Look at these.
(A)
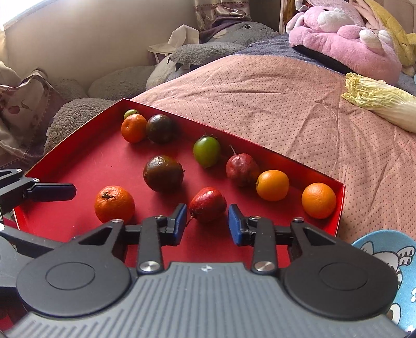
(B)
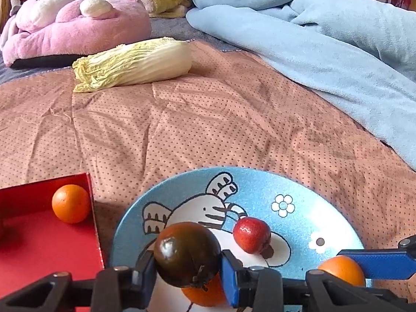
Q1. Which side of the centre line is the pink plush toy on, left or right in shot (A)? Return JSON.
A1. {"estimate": "right"}

